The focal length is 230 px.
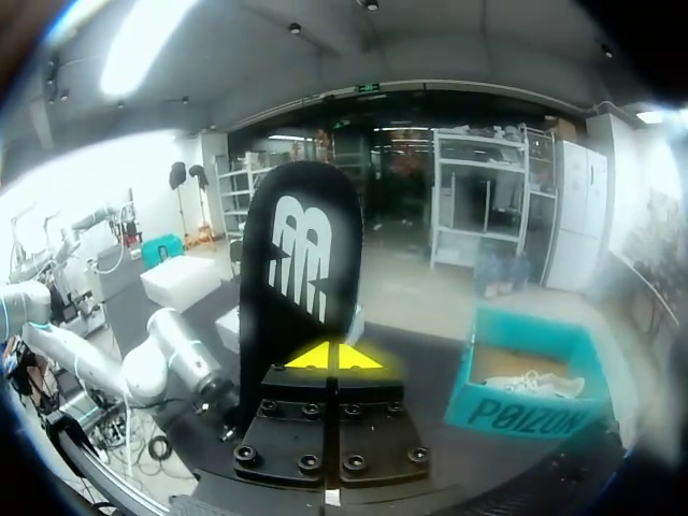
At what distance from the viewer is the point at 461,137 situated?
2.058 metres

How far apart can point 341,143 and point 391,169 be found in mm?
934

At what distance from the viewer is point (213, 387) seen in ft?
1.115

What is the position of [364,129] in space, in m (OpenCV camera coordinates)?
(0.428, -1.978, 3.048)

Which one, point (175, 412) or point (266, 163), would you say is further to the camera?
point (266, 163)

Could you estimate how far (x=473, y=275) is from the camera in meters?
2.541

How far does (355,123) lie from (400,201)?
1.422 m

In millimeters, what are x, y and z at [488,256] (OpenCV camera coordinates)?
(1607, -30, 2022)

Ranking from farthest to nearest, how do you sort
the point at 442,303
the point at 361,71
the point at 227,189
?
the point at 227,189 > the point at 361,71 > the point at 442,303

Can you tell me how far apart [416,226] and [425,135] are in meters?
1.384

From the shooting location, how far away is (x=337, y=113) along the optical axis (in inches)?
122.36

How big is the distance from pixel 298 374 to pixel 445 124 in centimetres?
331.0

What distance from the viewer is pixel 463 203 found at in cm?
239.2

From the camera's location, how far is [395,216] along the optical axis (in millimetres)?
3476

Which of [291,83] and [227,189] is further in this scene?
[227,189]

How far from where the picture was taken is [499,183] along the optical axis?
6.814 feet

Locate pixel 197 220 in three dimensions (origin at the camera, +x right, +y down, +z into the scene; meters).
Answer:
(-2.906, -0.797, 4.049)

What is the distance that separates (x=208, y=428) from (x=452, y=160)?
297.8 cm

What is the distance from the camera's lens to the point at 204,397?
1.050 ft

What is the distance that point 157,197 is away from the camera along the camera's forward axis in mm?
3127

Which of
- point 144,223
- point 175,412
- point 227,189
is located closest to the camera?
point 175,412

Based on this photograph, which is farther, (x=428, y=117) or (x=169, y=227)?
(x=169, y=227)

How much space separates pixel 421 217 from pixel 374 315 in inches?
71.86
